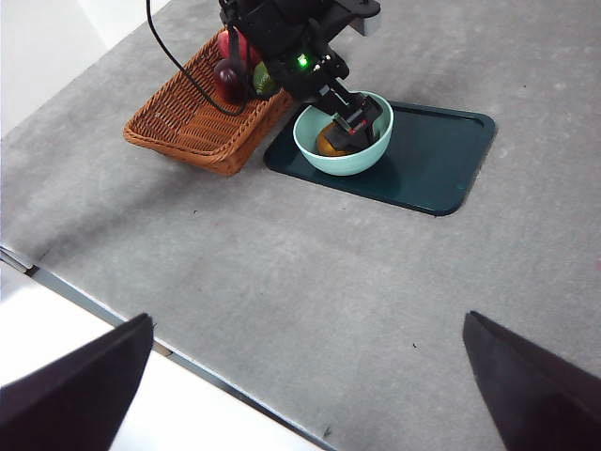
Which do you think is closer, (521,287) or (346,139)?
(521,287)

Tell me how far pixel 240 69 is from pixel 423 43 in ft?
0.941

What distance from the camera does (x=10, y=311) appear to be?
520mm

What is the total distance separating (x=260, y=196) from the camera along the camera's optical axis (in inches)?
21.39

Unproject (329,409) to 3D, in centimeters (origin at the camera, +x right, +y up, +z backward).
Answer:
(1.8, -16.2, -37.1)

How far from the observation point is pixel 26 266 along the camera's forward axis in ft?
1.848

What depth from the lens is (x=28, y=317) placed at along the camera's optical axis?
509 mm

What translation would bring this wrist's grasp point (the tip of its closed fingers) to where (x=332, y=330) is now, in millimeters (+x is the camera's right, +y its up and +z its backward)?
(23, -74, -291)

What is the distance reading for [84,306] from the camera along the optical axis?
0.504 m

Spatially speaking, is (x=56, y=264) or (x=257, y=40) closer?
(x=257, y=40)

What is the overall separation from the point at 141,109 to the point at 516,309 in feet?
1.766

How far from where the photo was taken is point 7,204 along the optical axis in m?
0.651

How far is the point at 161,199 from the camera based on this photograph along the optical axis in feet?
1.906

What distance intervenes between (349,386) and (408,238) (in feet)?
0.552

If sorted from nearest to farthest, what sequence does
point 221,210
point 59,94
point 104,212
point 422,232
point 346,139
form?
point 422,232 → point 346,139 → point 221,210 → point 104,212 → point 59,94

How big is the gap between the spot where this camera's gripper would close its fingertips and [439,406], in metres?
0.283

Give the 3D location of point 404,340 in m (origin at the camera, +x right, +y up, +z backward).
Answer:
(0.089, -0.108, -0.393)

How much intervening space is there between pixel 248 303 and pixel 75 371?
368 mm

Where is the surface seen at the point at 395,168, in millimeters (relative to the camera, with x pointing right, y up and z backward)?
(107, 68, -516)

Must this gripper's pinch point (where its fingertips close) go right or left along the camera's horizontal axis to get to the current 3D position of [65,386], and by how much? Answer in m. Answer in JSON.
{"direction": "left", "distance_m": 0.050}

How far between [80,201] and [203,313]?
29.8 cm

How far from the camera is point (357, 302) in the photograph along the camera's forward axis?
1.398 ft

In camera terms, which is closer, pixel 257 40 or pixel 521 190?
pixel 257 40

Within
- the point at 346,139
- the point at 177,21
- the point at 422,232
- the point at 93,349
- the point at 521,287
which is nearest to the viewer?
the point at 93,349

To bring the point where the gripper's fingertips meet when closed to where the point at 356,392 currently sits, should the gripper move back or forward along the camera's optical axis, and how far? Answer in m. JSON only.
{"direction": "forward", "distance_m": 0.252}

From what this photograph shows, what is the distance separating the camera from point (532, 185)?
0.464 m

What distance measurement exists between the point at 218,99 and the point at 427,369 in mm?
504
